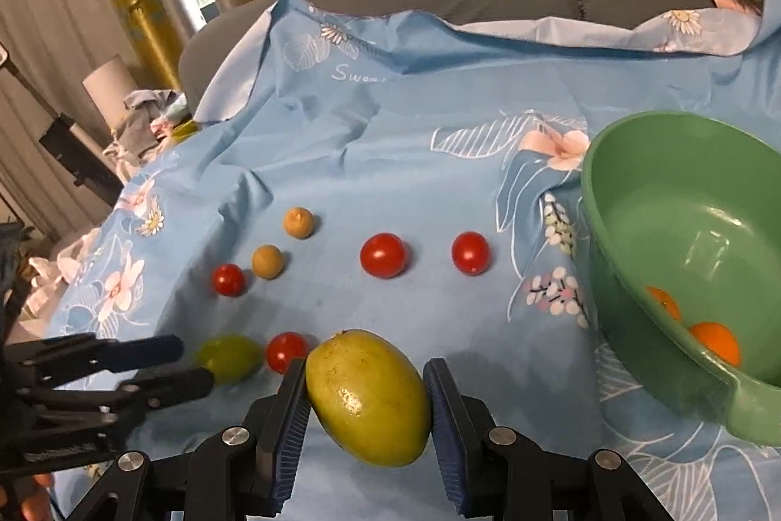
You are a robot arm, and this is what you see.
Would the yellow fruit at (267, 257) be cut away before the middle if you cropped the photo bit by bit from its left side?
Answer: Yes
If the gripper is at the image centre, which way, right or left, must it move in the image to get away from the yellow fruit at (267, 257)?
Answer: Right
